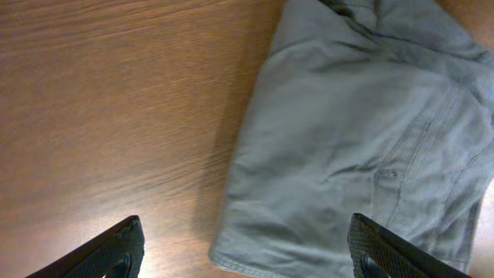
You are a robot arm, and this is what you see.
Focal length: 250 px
Compared with the jaws, the grey garment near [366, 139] is off to the right.
The estimated depth of the grey garment from the camera is 27 centimetres.
